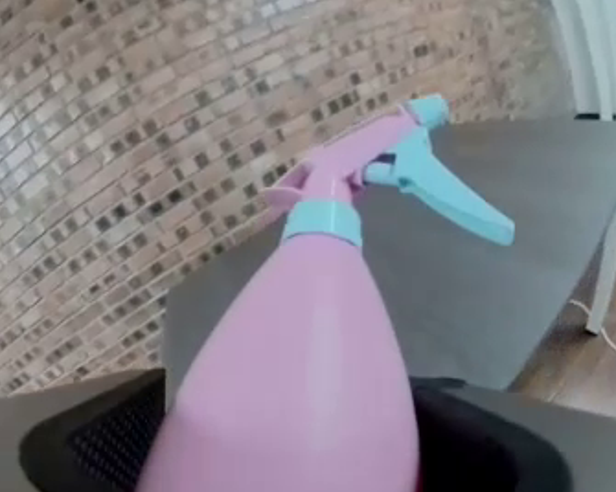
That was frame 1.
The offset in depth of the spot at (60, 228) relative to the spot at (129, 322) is -19 cm.
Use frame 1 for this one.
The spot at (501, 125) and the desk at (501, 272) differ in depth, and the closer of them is the desk at (501, 272).
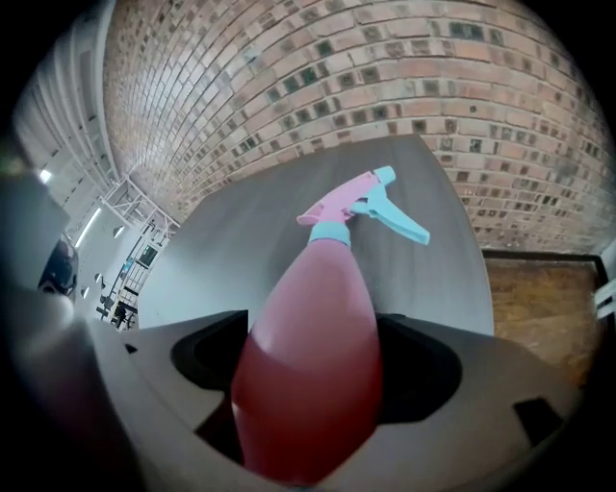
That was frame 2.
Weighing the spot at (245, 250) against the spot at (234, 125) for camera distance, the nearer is the spot at (245, 250).
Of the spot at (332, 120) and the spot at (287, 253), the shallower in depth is the spot at (287, 253).
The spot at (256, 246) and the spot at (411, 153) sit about 38 cm from each other.
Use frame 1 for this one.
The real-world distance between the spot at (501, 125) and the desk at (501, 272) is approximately 68 cm.
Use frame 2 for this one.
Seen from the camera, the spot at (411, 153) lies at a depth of 25 cm.
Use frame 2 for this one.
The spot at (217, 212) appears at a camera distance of 51 cm.
